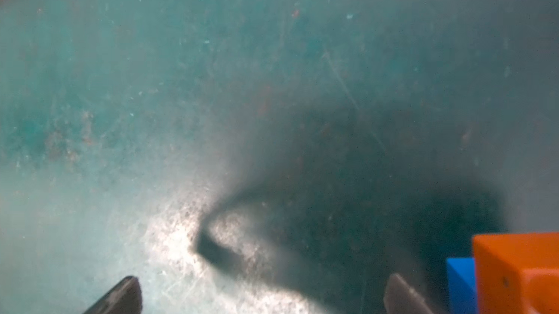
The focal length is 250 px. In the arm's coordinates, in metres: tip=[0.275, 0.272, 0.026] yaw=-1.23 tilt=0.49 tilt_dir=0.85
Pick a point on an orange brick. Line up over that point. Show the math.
Orange brick: at (545, 298)
Spot straight below the gripper: (264, 272)
Offset right in the picture ≈ 0.070 m
Offset up in the picture ≈ 0.023 m (as if seen from straight overhead; perspective puts the point's pixel below the landing spot)
Picture right, in the arm's axes = (cos(yaw), sin(yaw)) = (cos(-1.23), sin(-1.23)) = (0.334, -0.942)
Picture up, in the arm's axes = (-sin(yaw), cos(yaw)) = (0.942, 0.334)
Move = offset right × picture right + offset up × picture up = 0.070 × (0.334, -0.942) + 0.023 × (0.942, 0.334) = (0.045, -0.058) m
Goal = tip + move = (0.275, 0.272) + (0.045, -0.058) = (0.320, 0.214) m
Distance to move = √(0.045² + (-0.058)²) = 0.073 m
Lined up to begin with (within 0.02 m)? 0.073 ≥ 0.02, so no
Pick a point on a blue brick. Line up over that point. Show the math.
Blue brick: at (462, 291)
Spot straight below the gripper: (264, 272)
Offset right in the picture ≈ 0.068 m
Offset up in the picture ≈ 0.009 m (as if seen from straight overhead; perspective puts the point's pixel below the landing spot)
Picture right, in the arm's axes = (cos(yaw), sin(yaw)) = (cos(-1.23), sin(-1.23)) = (0.334, -0.942)
Picture up, in the arm's axes = (-sin(yaw), cos(yaw)) = (0.942, 0.334)
Move = offset right × picture right + offset up × picture up = 0.068 × (0.334, -0.942) + 0.009 × (0.942, 0.334) = (0.031, -0.061) m
Goal = tip + move = (0.275, 0.272) + (0.031, -0.061) = (0.306, 0.211) m
Distance to move = √(0.031² + (-0.061)²) = 0.068 m
Lined up to begin with (within 0.02 m)? 0.068 ≥ 0.02, so no
